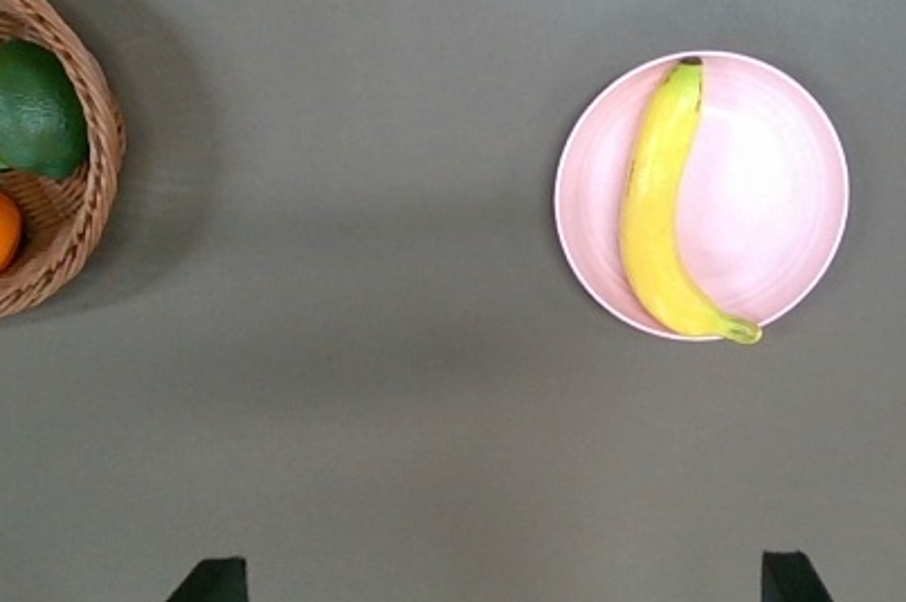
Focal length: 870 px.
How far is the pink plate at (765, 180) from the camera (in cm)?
59.4
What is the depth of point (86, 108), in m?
0.536
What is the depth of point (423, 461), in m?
0.663
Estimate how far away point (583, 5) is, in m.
0.584
